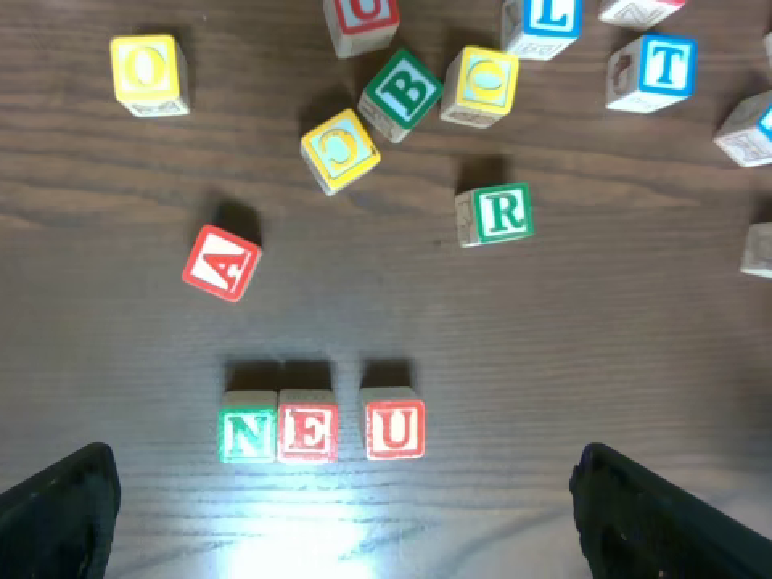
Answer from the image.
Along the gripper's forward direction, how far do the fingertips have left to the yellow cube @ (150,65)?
Something like 0.194 m.
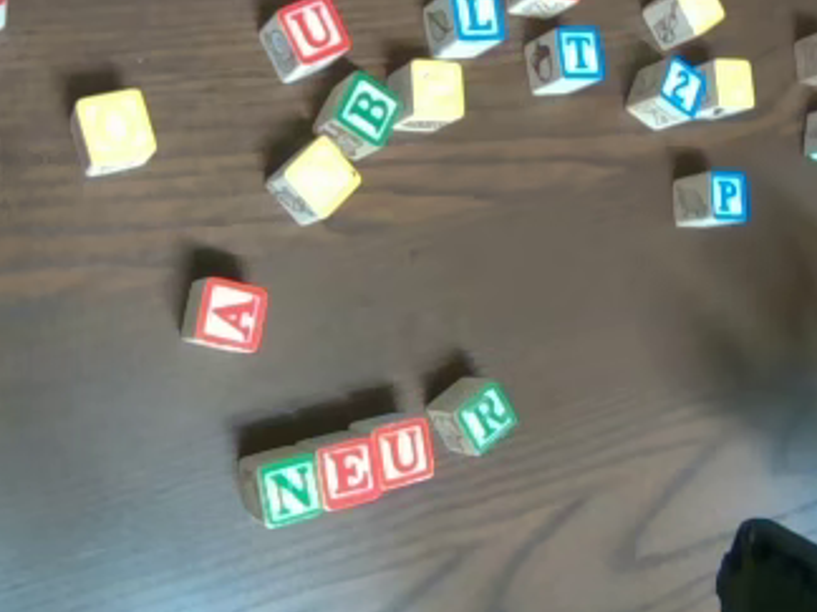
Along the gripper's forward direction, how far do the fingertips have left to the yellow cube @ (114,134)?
Something like 0.280 m.
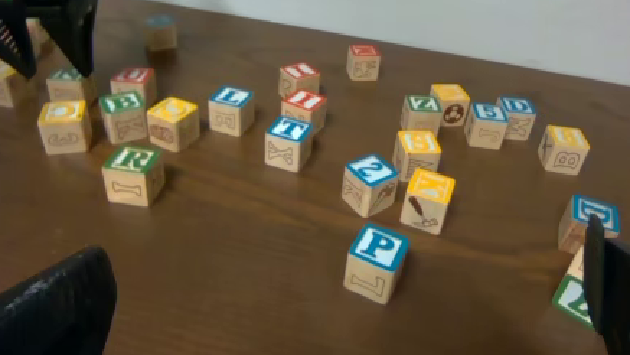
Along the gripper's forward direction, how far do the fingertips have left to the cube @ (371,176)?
Something like 0.214 m.
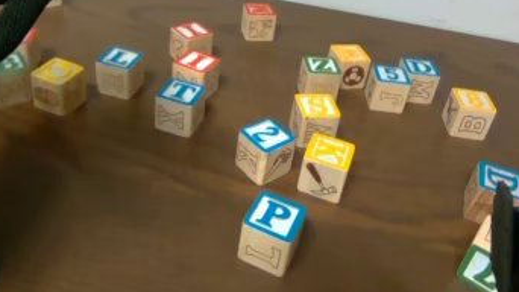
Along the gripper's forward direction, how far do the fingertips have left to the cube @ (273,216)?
Something like 0.148 m.
